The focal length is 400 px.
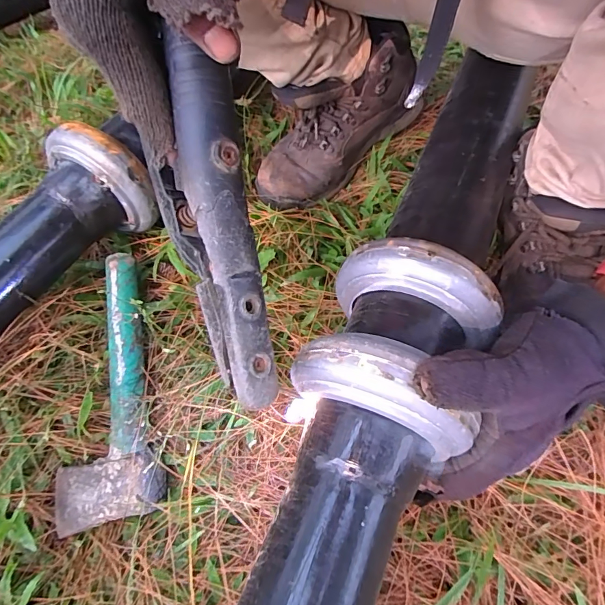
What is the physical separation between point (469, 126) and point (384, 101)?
15.5cm

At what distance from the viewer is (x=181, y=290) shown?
452 mm

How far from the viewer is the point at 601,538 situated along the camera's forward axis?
1.012 ft

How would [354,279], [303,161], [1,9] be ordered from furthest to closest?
[1,9], [303,161], [354,279]

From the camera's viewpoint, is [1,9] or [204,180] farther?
[1,9]

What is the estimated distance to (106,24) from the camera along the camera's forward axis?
194mm

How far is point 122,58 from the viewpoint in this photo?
0.202 m

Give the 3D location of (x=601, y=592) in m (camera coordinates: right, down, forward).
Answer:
(0.218, 0.212, 0.295)

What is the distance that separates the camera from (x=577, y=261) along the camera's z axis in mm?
381

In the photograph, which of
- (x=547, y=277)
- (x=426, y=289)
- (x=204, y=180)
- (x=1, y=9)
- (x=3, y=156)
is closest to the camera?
(x=204, y=180)

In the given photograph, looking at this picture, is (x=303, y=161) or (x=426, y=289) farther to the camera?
(x=303, y=161)

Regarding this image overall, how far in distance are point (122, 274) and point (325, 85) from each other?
0.306 meters

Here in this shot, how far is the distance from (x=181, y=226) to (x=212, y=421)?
21.1 cm

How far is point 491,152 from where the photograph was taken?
37.8 cm

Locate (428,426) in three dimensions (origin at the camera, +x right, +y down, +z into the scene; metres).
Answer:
(0.073, 0.073, 0.236)

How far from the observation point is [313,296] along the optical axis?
1.448ft

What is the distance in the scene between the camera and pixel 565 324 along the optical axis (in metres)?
0.246

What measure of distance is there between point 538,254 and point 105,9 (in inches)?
15.49

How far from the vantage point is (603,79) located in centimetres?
19.7

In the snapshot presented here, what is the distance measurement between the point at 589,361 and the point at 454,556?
18.7cm

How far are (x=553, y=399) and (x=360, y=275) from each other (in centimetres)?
14.5

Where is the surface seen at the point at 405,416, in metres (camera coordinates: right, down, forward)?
(0.060, 0.066, 0.234)

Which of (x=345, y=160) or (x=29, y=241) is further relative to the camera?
(x=345, y=160)
